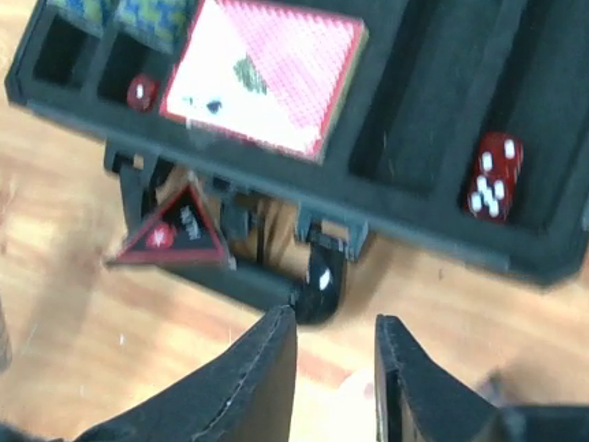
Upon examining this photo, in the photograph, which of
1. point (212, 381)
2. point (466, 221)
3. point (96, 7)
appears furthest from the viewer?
point (96, 7)

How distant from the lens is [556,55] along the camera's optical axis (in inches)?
10.27

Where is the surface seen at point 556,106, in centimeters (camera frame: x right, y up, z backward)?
(11.9, 5.2, -25.7)

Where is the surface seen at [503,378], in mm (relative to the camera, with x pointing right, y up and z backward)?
(101, -75, -269)

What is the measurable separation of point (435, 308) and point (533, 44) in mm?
134

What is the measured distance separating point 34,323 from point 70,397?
55mm

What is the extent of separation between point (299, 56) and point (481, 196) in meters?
0.106

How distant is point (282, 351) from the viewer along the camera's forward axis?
5.04 inches

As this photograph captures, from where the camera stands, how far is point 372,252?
1.011ft

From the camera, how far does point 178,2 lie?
0.316 metres

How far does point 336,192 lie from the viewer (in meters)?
0.266

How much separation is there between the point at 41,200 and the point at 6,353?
134mm

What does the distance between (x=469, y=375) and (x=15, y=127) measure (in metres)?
0.345

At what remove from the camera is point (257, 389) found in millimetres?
107

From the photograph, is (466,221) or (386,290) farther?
(386,290)

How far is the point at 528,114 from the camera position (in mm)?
261

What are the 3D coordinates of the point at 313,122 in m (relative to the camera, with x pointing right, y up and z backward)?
(0.010, 0.044, -0.267)

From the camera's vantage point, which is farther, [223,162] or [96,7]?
[96,7]

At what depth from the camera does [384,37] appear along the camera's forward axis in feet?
0.892

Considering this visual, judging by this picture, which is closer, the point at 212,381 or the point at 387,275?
the point at 212,381

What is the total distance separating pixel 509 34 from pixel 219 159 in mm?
145

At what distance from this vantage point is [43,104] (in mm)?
350

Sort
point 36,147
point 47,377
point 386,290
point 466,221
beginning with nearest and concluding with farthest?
point 466,221 < point 386,290 < point 47,377 < point 36,147
